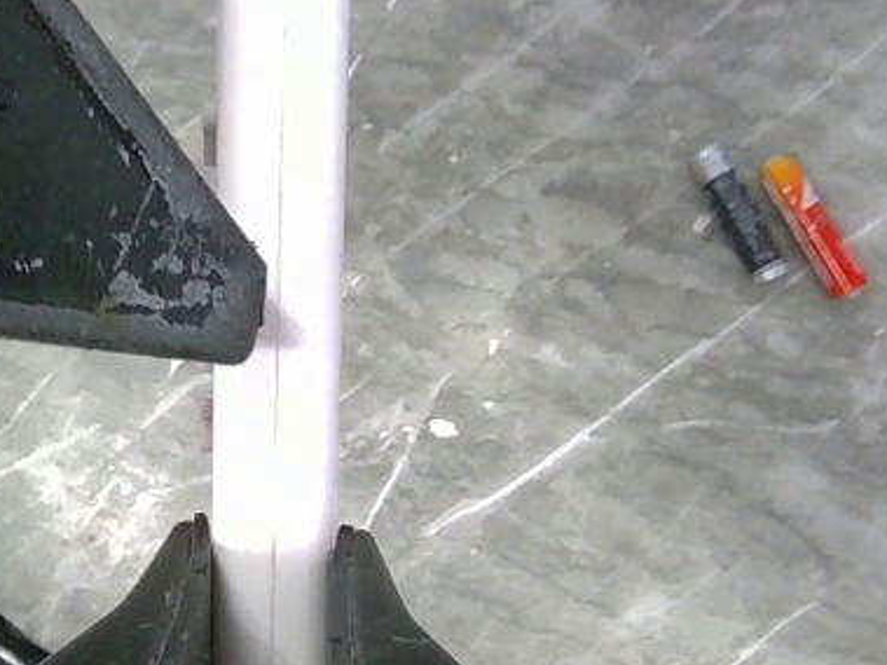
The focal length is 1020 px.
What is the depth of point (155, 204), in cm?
10.7
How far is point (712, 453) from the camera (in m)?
0.289
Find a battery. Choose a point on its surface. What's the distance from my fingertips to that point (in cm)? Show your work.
Where the fingertips would meet: at (280, 549), depth: about 14.9 cm
Battery: at (738, 216), depth: about 28.0 cm
Forward = object depth - fingertip depth = 28.0 - 14.9 = 13.1 cm
Right of the fingertips: about 12.1 cm
Down from the fingertips: about -7.5 cm
Total distance = sqrt(forward^2 + right^2 + down^2) = sqrt(13.1^2 + 12.1^2 + (-7.5)^2) = 19.3 cm
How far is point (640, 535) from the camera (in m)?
0.294
